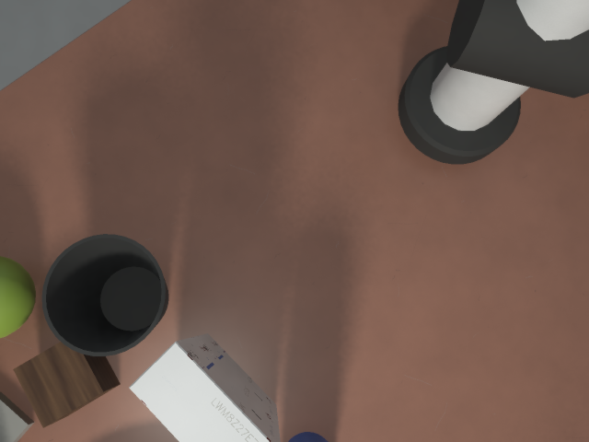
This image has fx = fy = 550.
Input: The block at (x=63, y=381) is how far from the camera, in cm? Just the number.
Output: 43.8
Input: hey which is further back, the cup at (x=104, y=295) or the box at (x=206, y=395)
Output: cup
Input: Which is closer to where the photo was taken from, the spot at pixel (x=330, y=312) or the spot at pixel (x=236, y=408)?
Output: spot at pixel (x=236, y=408)
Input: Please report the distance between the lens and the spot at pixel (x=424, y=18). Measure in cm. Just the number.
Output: 56.9
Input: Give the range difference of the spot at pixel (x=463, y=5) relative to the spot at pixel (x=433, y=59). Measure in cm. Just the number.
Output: -12.1
